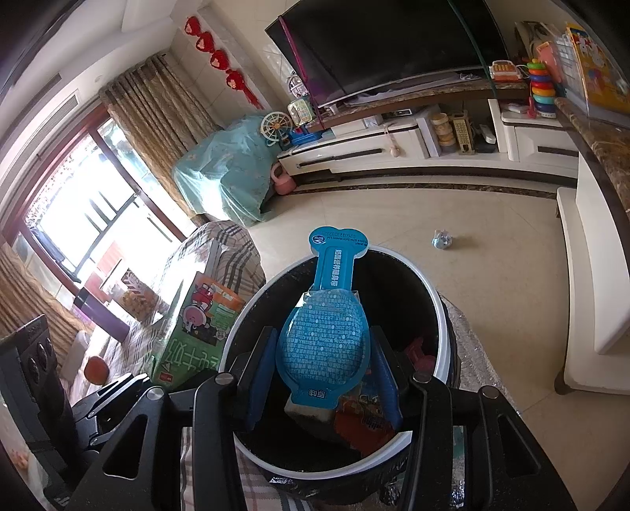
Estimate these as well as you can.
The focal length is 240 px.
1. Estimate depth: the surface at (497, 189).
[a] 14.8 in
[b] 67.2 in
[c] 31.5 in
c
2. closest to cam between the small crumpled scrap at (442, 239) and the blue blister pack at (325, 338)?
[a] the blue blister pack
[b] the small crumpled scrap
a
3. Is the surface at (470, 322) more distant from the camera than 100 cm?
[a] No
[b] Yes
a
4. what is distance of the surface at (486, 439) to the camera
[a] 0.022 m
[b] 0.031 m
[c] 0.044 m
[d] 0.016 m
c
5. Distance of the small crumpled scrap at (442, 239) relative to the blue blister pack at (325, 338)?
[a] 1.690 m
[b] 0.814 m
b
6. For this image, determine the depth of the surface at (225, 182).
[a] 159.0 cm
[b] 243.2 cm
a
